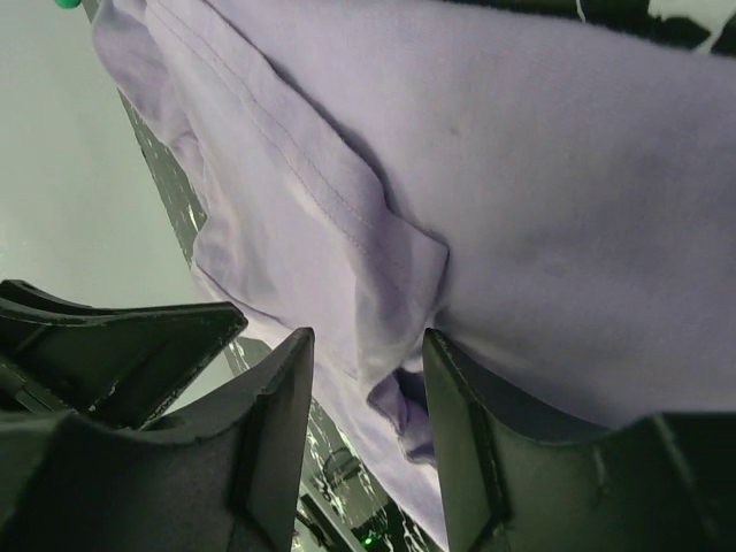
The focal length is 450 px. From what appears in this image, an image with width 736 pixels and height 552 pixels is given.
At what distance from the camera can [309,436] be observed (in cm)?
40.1

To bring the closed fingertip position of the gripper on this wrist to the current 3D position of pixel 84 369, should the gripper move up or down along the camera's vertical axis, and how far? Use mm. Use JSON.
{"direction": "down", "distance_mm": 20}

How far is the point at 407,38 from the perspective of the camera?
110 millimetres

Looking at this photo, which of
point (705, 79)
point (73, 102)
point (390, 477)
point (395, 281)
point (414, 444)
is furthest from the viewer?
point (73, 102)

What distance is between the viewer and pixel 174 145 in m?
0.272

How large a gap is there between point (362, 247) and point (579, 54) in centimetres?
8.0

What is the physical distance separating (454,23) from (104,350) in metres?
0.195

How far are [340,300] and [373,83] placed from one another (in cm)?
9.2

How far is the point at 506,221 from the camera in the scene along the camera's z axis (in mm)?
111

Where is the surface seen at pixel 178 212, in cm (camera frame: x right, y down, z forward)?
(-19.2, -6.8, 44.5)

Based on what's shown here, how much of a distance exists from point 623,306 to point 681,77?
4.4 centimetres

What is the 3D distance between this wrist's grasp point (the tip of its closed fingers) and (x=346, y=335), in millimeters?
52

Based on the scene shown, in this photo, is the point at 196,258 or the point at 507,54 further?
the point at 196,258

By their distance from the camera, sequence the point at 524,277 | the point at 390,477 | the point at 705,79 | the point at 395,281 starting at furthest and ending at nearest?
the point at 390,477 → the point at 395,281 → the point at 524,277 → the point at 705,79

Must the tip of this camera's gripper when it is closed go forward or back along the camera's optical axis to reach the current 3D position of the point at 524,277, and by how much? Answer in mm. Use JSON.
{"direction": "back", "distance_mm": 37}

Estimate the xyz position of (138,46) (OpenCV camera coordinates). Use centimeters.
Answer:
(-12.0, -12.0, 22.8)

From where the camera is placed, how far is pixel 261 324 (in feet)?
0.910

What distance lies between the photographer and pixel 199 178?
11.37 inches

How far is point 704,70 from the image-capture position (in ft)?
0.223

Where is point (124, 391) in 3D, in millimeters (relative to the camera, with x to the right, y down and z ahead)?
(-114, 51, 205)

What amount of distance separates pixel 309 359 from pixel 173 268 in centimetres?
46.3

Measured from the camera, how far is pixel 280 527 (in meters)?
0.098

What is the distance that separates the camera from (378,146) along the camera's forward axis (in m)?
0.136

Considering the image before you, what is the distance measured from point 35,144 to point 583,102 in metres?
0.514

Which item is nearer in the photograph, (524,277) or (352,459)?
(524,277)

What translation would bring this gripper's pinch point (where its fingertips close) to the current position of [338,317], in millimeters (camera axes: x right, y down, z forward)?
(-13, -3, 52)

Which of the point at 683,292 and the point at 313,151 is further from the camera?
the point at 313,151
